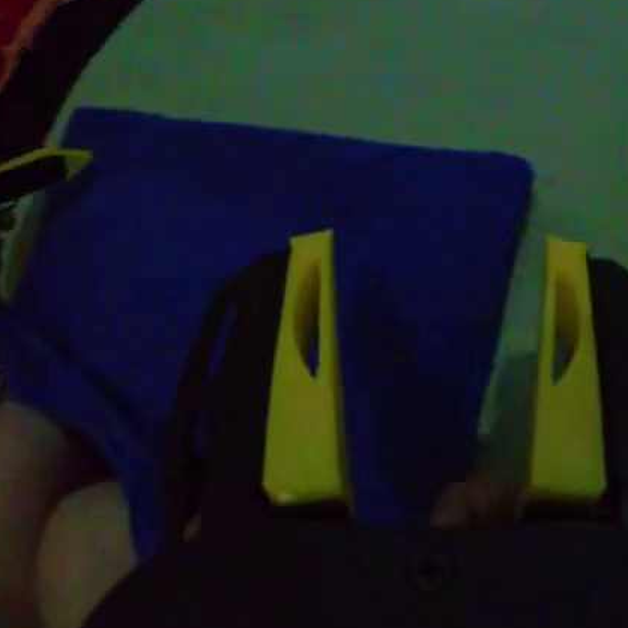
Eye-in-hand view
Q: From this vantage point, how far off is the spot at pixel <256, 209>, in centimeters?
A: Approx. 40.2 centimeters
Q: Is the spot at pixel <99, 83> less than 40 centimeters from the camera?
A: No
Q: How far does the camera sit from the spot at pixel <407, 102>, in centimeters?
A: Approx. 37.7 centimeters
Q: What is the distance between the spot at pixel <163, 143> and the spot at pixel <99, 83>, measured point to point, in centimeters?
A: Approx. 30.4 centimeters
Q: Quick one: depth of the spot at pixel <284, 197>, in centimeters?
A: Approx. 39.2 centimeters
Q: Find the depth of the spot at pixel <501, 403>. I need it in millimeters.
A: Approx. 277 millimeters
